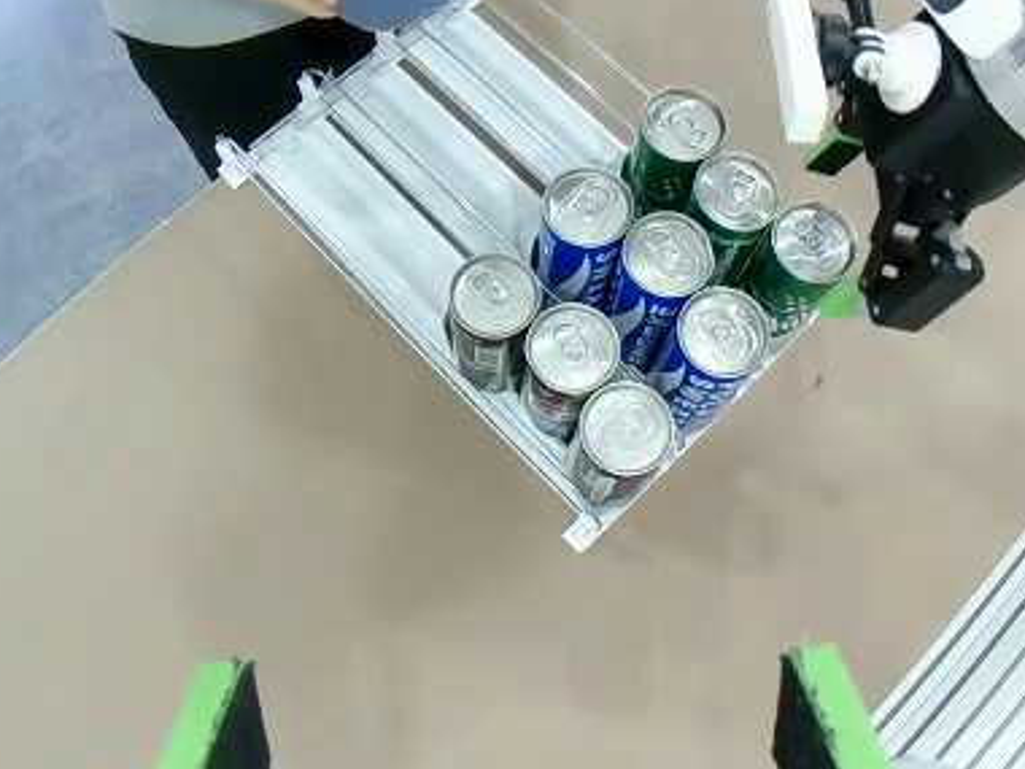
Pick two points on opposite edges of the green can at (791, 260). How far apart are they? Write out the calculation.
Real size: about 4.8 cm
Edge pixels: (766, 240), (830, 293)
Size in pixels = sqrt((830 - 766)^2 + (293 - 240)^2) = 83 px
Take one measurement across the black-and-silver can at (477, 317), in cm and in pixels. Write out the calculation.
Real size: about 4.3 cm
Edge pixels: (450, 310), (525, 331)
Size in pixels = sqrt((525 - 450)^2 + (331 - 310)^2) = 78 px
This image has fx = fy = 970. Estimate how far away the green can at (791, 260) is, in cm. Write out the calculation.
Depth = focal length * real size / size in pixels = 970 * 4.8 / 83 = 56.1 cm
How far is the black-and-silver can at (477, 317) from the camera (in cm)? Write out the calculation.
Depth = focal length * real size / size in pixels = 970 * 4.3 / 78 = 53.5 cm
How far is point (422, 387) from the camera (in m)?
0.649
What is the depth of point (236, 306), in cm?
66.2
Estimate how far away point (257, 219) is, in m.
0.681
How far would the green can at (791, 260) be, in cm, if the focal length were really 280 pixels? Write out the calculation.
Depth = focal length * real size / size in pixels = 280 * 4.8 / 83 = 16.2 cm
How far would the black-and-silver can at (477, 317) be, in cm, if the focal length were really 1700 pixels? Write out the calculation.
Depth = focal length * real size / size in pixels = 1700 * 4.3 / 78 = 93.7 cm
